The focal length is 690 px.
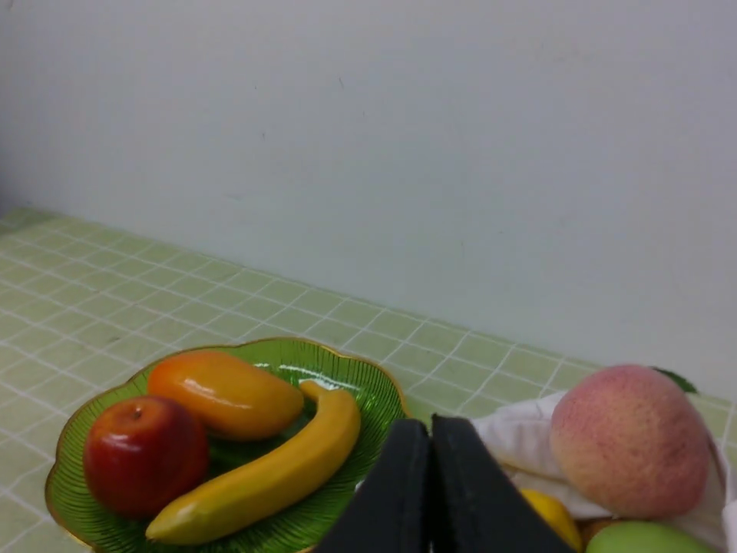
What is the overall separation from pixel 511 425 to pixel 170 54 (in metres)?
0.547

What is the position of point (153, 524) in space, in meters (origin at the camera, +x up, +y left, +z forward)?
(-0.157, 0.136, 0.448)

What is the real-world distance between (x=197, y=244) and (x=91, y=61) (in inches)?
9.14

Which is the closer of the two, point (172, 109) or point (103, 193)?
point (172, 109)

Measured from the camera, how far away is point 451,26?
0.561 metres

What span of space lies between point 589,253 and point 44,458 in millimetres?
461

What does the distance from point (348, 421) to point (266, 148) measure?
1.088ft

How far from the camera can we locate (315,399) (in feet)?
1.824

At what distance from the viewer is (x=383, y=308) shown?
729mm

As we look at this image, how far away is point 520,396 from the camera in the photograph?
585 millimetres

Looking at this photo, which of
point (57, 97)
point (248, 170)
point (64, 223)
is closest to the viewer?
point (248, 170)

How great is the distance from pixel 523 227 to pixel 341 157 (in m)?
0.192

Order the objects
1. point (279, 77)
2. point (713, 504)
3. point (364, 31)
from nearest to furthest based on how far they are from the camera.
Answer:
1. point (713, 504)
2. point (364, 31)
3. point (279, 77)

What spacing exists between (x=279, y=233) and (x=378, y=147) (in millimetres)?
177

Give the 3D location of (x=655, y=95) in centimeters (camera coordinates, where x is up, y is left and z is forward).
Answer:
(13.2, -20.8, 50.0)

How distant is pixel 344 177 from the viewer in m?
0.688

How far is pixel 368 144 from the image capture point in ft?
2.144

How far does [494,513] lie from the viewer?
0.083 meters

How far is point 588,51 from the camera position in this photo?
1.679 ft

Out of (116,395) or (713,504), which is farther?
(116,395)

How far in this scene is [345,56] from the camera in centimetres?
62.7

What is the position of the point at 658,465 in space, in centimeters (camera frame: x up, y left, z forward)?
(-9.0, -13.8, 32.4)
